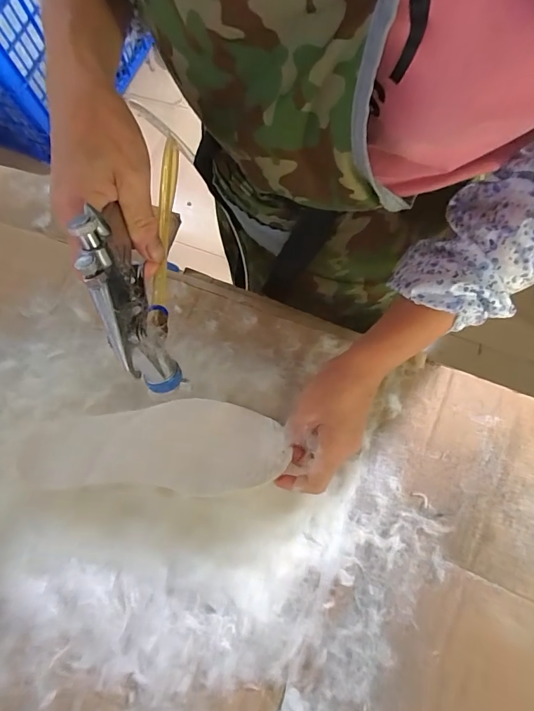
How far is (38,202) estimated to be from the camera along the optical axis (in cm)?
50.1

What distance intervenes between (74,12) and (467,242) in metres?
0.295

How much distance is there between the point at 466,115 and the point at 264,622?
1.292ft

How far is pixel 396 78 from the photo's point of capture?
0.184m

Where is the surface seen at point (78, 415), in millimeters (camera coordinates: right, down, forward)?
(-189, 61, 393)

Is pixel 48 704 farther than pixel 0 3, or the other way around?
pixel 0 3

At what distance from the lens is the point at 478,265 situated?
300 mm

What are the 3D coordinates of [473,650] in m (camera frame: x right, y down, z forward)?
(0.190, 0.273, 0.366)

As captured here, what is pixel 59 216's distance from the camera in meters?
0.242

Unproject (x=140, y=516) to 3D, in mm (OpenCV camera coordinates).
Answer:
(-118, 151, 365)

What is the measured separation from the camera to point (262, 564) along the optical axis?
0.366 meters

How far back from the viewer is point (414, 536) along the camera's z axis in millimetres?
386

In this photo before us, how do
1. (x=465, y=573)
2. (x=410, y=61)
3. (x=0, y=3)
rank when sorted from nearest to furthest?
(x=410, y=61), (x=465, y=573), (x=0, y=3)

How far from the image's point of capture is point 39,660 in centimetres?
32.5

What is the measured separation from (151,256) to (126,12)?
0.171 metres

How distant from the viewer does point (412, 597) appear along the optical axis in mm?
378

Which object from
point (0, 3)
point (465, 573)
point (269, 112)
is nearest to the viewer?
point (269, 112)

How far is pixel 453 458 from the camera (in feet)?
1.345

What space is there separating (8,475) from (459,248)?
0.452 metres

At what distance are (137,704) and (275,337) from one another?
0.345m

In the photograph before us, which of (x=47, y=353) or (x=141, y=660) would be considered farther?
(x=47, y=353)

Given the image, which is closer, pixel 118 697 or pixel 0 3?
pixel 118 697

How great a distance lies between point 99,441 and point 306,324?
23.9 centimetres
